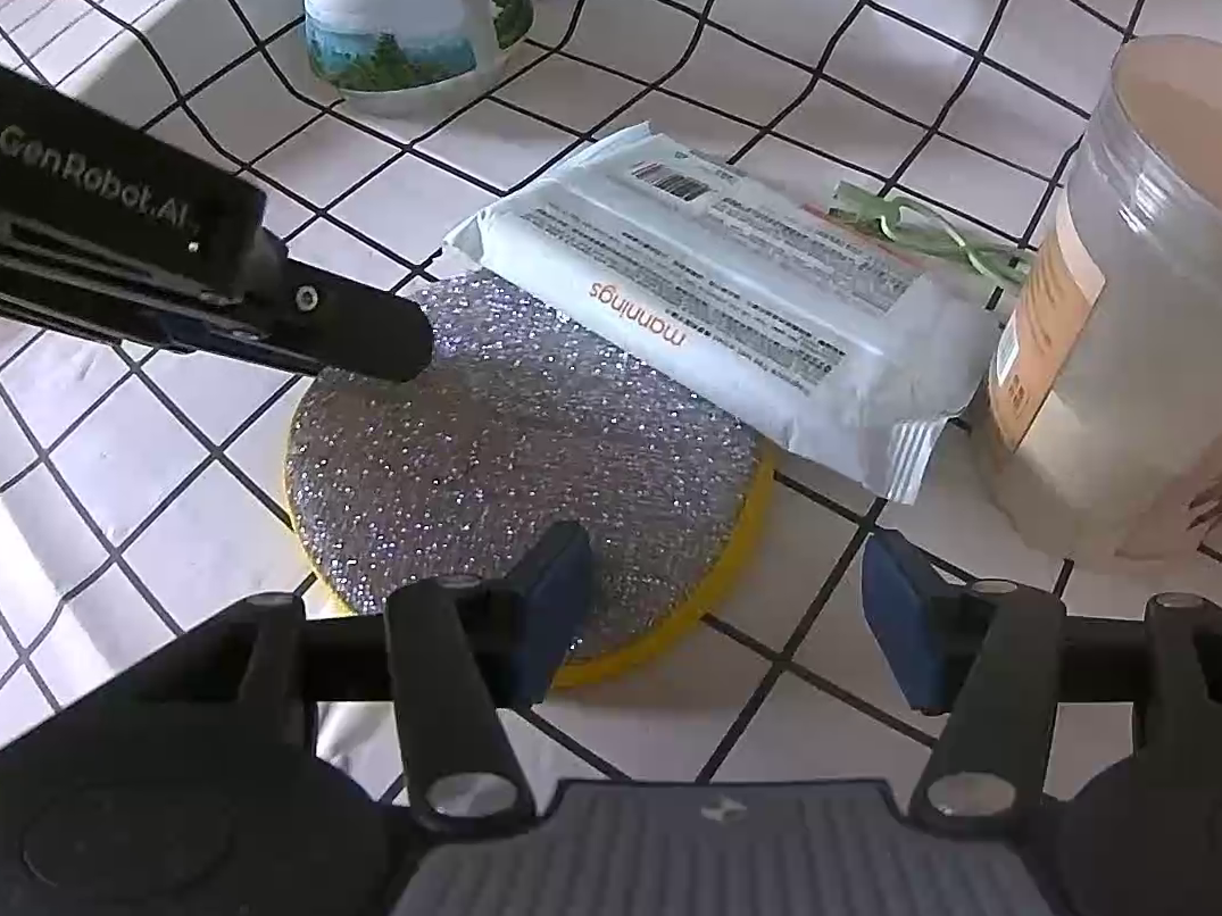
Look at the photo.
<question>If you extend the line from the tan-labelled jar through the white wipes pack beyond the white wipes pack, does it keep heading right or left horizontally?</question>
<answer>left</answer>
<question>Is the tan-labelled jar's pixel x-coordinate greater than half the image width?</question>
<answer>yes</answer>
